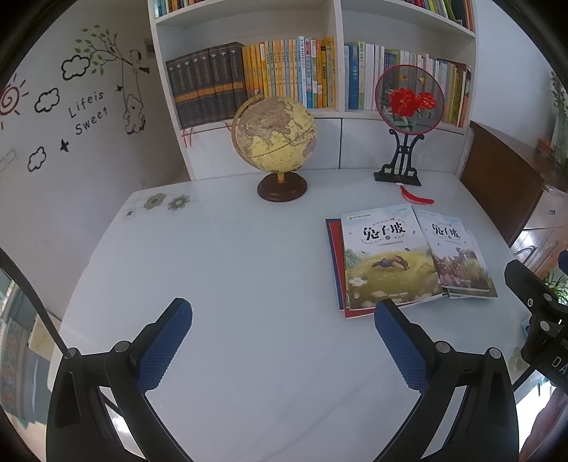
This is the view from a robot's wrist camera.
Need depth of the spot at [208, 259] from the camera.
About 44.8 cm
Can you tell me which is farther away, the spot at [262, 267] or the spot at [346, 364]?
The spot at [262, 267]
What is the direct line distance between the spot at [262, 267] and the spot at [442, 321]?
About 36.7 cm
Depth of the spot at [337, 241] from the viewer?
About 44.3 cm
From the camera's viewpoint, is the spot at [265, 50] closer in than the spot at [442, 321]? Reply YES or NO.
NO
